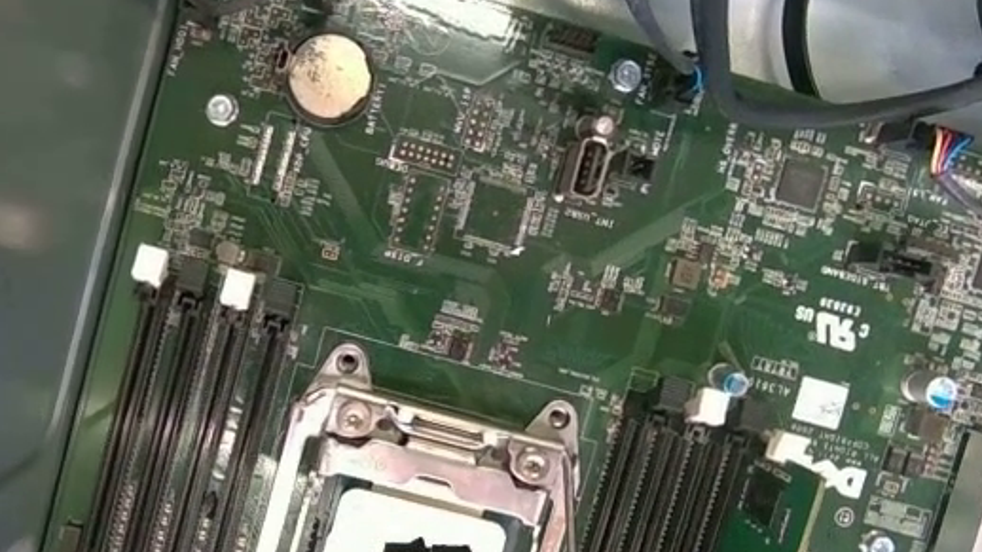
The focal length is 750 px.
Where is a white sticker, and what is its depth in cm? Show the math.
Location: (818, 401)
Opposite edges: (796, 397), (844, 409)
Size in the image = √((844 - 796)² + (409 - 397)²) = 49 px
Physical size ≈ 1.4 cm
Depth = focal length · physical size / size in the image = 750 · 1.4 / 49 = 21.4 cm
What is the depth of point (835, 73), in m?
0.21
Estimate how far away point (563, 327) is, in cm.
19.4
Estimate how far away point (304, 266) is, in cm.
19.1
